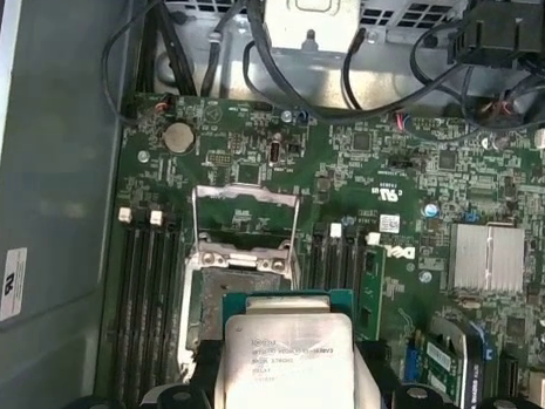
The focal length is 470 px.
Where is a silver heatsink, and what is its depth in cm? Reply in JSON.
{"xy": [485, 263], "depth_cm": 29.5}
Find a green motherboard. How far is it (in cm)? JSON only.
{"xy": [395, 210], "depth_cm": 31.0}
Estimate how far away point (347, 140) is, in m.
0.314
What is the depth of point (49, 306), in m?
0.238
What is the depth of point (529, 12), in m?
0.241
